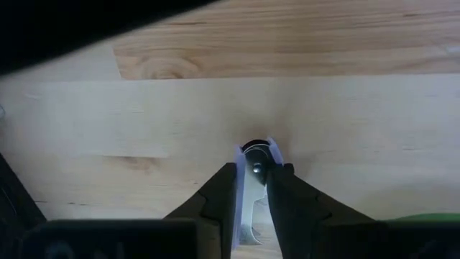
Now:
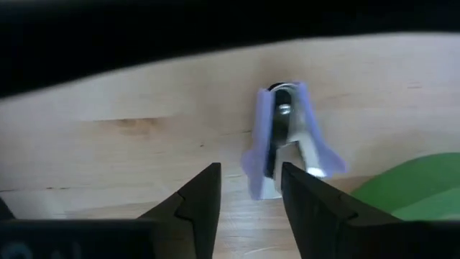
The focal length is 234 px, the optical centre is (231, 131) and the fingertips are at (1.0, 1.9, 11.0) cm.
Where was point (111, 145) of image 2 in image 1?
[118, 176]
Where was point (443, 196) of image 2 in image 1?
out of view
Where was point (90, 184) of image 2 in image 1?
[102, 203]
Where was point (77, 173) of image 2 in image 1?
[92, 194]
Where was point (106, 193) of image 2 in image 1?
[115, 211]
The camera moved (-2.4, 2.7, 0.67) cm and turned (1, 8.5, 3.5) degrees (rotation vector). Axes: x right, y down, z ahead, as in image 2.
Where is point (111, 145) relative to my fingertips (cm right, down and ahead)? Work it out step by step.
Match in image 1: (118, 176)
Lens distortion: small
With the camera's turn undone = (118, 176) rotated by (-1, -8.5, -3.5) degrees = (74, 193)
Parallax in y = 193 − 145 = 48 px
Pixels from centre = 193 − 131 = 62 px
Depth = (focal length × move down − pixels from centre × move ahead) / parallax = (234 × 2.7 − 62 × 0.67) / 48 = (631.8 − 41.54) / 48 = 590.26 / 48 = 12.3 cm
Right of the camera = (x − centre x) × depth / focal length = (111 − 231) × 12.3 / 234 = -6.3 cm
Down from the camera = (y − centre y) × depth / focal length = (145 − 131) × 12.3 / 234 = 0.7 cm
Offset = (right, down, depth) − fingertips = (-6.3, 0.7, 12.3) − (1.0, 1.9, 11.0) = (-7.3, -1.2, 1.3) cm
If I closed now, would that point be between the fingertips? no
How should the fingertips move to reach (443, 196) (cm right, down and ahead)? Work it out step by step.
Match in image 1: out of view, so can't triangulate
Estimated depth ≈ 11.2 cm
Right of the camera ≈ 10.3 cm
Down from the camera ≈ 3.1 cm
Offset = (right, down, depth) − fingertips = (10.3, 3.1, 11.2) − (1.0, 1.9, 11.0) = (9.3, 1.2, 0.2) cm
If I closed now, would that point be between the fingertips? no
